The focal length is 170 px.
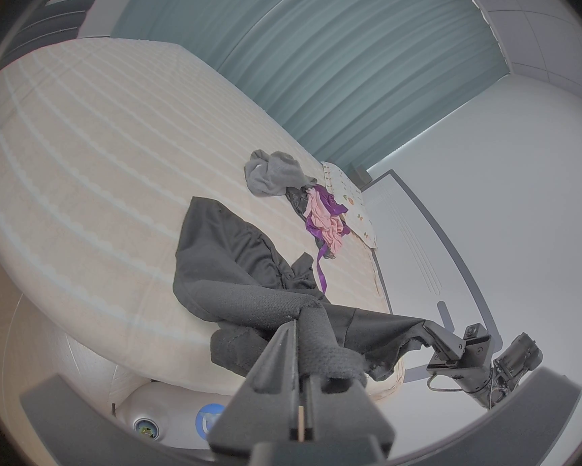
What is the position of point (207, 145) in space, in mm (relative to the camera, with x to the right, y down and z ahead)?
(-250, -261, 463)

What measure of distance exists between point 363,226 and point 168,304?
3.315ft

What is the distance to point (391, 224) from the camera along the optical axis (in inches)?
41.68

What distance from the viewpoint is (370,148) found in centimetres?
157.0

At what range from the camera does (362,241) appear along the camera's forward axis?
3.435 ft

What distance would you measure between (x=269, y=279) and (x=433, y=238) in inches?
36.51

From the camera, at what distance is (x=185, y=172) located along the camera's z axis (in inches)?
14.17

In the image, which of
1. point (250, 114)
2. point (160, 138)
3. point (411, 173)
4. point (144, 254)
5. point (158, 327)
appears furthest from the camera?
point (411, 173)

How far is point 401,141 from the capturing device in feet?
4.746

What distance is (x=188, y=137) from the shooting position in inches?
16.45

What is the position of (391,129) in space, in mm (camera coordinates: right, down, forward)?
(963, -1013, 1387)

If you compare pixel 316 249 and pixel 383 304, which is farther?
pixel 383 304

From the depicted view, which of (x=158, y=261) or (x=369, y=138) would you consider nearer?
(x=158, y=261)

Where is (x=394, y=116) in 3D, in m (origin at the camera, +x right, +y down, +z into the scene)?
(0.952, -1.106, 1.294)

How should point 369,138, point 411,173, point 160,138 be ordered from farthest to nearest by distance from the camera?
point 369,138 → point 411,173 → point 160,138

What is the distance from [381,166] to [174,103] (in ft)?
5.644

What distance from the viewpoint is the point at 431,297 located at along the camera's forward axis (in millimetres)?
638

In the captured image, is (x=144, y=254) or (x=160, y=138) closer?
(x=144, y=254)

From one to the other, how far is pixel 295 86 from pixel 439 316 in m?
1.864

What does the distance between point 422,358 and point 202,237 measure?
926 millimetres

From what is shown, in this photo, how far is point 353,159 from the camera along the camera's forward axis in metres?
1.687

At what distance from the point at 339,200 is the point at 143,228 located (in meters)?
0.874

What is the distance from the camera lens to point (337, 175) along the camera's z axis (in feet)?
3.902
